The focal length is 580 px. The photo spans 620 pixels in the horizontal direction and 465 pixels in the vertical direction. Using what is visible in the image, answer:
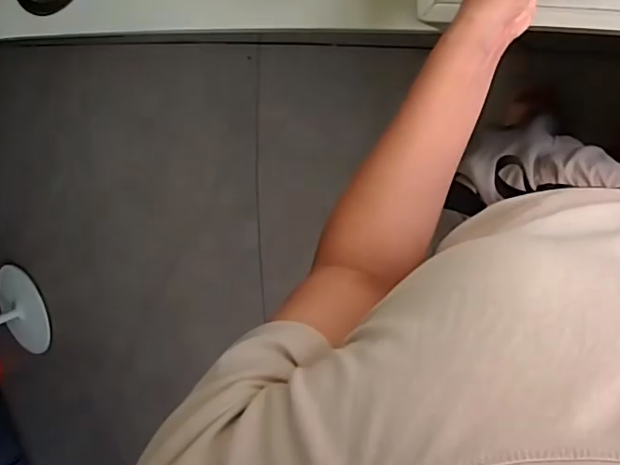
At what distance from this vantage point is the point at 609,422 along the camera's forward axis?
0.18 meters

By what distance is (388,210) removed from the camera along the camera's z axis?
38.9cm

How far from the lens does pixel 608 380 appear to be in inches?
7.62

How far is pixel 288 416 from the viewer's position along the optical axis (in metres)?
0.21

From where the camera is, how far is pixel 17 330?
2.17m

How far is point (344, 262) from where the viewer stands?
403 mm

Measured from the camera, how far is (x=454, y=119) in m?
0.38

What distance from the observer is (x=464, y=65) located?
36.3 centimetres
